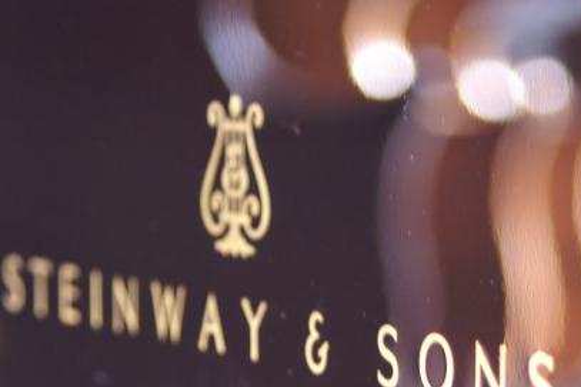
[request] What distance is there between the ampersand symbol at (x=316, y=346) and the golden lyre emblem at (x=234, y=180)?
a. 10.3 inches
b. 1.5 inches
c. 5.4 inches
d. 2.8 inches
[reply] d
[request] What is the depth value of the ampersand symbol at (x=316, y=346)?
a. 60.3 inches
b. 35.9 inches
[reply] b
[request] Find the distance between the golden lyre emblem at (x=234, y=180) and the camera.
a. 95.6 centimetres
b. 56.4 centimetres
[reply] a
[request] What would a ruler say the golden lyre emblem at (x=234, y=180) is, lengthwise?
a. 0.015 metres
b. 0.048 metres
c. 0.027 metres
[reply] b
